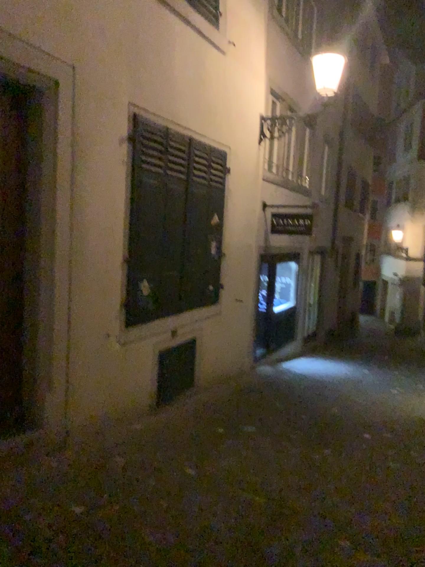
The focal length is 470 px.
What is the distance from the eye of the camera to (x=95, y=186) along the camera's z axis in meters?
3.97

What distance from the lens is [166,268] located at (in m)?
4.97

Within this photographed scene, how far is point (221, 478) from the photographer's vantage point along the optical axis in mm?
3623

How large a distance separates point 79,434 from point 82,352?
0.67 m

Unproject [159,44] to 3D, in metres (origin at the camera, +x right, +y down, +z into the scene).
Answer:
(-0.51, -2.28, 4.60)

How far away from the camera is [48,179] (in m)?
3.53

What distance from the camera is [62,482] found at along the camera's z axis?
325 cm

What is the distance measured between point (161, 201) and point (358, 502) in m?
3.21

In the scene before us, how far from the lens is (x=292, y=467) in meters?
3.94

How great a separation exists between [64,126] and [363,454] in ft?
12.1

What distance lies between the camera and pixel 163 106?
4750 millimetres

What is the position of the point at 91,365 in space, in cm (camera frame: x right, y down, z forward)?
(-107, 78, 416)

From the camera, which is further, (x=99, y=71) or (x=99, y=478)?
(x=99, y=71)

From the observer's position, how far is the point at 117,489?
3.26 m

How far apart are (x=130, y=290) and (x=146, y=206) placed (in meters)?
0.86

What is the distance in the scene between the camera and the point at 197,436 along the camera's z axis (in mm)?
4031

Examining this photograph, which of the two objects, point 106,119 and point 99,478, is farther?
point 106,119

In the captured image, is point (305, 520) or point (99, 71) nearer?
point (305, 520)

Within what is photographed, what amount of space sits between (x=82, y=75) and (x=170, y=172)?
143 cm

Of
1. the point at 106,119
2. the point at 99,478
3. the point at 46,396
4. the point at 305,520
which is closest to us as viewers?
the point at 305,520

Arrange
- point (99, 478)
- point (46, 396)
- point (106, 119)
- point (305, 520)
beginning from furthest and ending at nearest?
point (106, 119) > point (46, 396) > point (99, 478) > point (305, 520)

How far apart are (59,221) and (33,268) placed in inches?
16.1

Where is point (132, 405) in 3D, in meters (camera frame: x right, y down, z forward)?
(-0.80, 1.29, 4.75)
